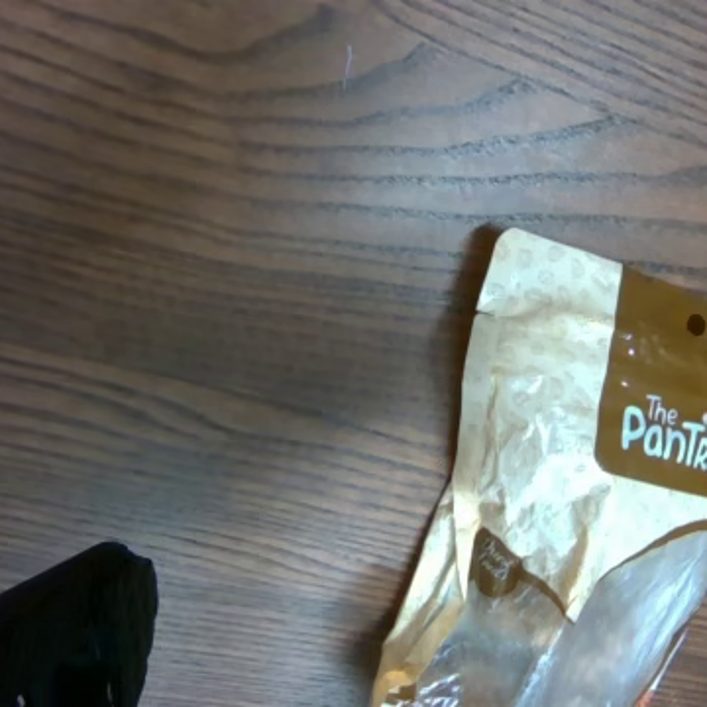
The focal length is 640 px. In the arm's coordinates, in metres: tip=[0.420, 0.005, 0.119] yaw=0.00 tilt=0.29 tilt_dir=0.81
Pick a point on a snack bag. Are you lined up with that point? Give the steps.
Snack bag: at (641, 395)
Going straight down, the gripper lands at: (372, 363)
Error right in the image ≈ 0.082 m
Error up in the image ≈ -0.006 m
Image right, in the arm's axes = (cos(yaw), sin(yaw)) = (cos(0.00), sin(0.00)) = (1.000, 0.000)
Image up, in the arm's axes = (-sin(yaw), cos(yaw)) = (0.000, 1.000)
Move = error right × image right + error up × image up = 0.082 × (1.000, 0.000) + (-0.006) × (0.000, 1.000) = (0.082, -0.006) m
Goal = tip + move = (0.420, 0.005) + (0.082, -0.006) = (0.502, -0.001) m
Distance to move = √(0.082² + (-0.006)²) = 0.082 m
Lined up (within 0.02 m)? 0.082 ≥ 0.02, so no
